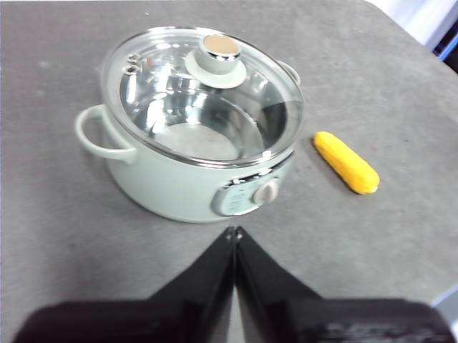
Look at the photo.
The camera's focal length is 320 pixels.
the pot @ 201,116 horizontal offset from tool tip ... 0.052 m to the left
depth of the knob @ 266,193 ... 0.377 m
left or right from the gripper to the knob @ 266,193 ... Right
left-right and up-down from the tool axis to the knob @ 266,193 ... 0.037 m to the right, 0.083 m down
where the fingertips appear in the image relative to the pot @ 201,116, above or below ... Below
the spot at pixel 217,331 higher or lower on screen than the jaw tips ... Lower
